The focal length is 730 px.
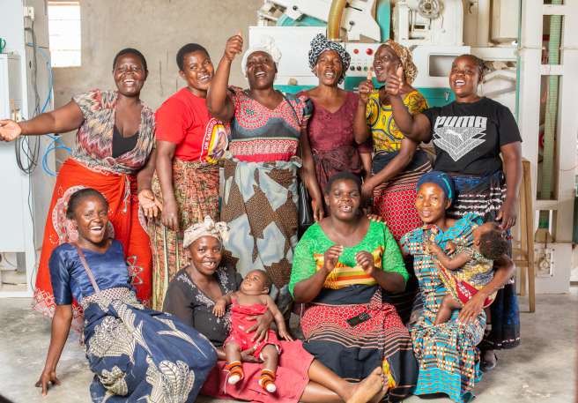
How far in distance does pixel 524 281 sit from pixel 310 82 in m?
2.31

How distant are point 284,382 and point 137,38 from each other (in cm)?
619

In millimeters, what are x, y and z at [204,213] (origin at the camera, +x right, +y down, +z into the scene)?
(-479, 70, 4184)

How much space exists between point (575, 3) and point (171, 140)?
3.49 m

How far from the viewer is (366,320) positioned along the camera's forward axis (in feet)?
12.5

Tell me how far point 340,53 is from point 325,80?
0.18 meters

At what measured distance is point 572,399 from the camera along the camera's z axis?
3760 millimetres

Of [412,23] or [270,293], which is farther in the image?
[412,23]

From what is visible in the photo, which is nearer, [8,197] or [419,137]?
[419,137]

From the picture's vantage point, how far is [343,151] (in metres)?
4.33

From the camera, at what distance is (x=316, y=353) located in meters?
3.68

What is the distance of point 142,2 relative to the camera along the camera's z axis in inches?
345

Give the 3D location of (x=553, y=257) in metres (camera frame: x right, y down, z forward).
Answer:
(2.11, 0.44, 5.84)

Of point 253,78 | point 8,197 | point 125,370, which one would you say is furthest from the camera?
point 8,197

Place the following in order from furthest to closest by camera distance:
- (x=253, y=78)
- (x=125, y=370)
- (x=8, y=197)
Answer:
(x=8, y=197) → (x=253, y=78) → (x=125, y=370)

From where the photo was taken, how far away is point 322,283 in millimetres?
3688

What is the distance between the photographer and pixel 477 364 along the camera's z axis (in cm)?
375

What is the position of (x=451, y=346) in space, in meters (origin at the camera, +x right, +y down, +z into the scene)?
(0.80, 0.71, 3.61)

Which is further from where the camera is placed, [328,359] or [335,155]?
[335,155]

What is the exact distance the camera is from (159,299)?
427cm

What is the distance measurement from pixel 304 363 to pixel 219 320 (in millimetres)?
504

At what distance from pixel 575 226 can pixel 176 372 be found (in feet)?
12.3

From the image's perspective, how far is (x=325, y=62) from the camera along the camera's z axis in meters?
4.26
